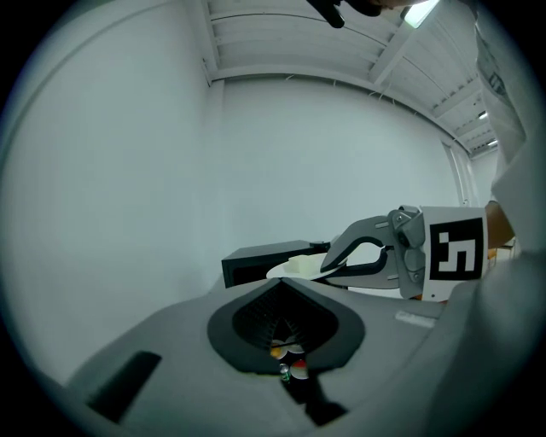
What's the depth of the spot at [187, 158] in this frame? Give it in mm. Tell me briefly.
From where the picture was taken, the spot at [187, 158] is about 655 mm away.
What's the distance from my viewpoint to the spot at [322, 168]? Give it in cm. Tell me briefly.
The z-distance from the camera to the spot at [322, 168] is 92.8 cm.
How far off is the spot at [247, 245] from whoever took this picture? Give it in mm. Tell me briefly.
The camera sees the spot at [247, 245] at a depth of 834 mm.
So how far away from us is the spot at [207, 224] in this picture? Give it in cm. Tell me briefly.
The distance between the lens and the spot at [207, 224] is 79.2 cm.
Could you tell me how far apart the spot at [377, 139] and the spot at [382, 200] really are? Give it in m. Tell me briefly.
The distance from the spot at [377, 139] to the spot at [382, 200] is 0.676 m.
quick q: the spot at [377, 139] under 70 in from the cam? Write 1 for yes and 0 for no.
1
